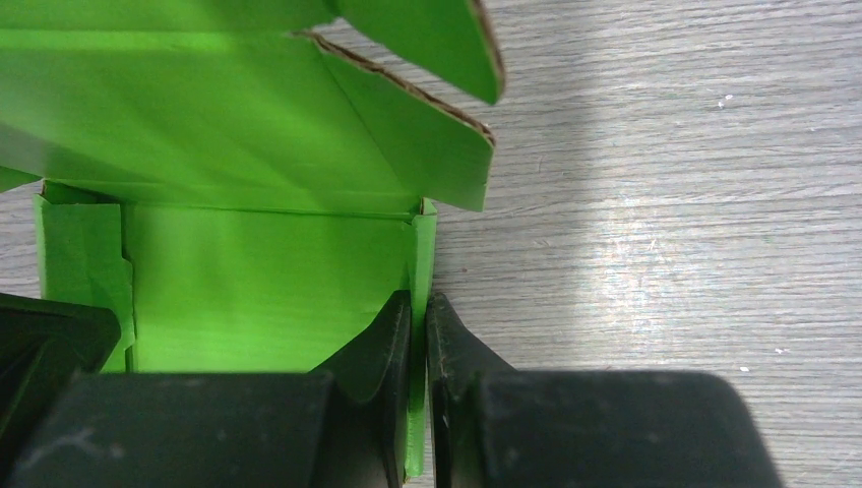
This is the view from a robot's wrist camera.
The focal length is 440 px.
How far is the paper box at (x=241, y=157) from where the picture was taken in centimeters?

10.8 cm

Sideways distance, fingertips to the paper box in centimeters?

left: 4.2 cm

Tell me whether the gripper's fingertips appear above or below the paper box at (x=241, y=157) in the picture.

below

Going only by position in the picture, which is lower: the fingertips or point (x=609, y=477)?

point (x=609, y=477)

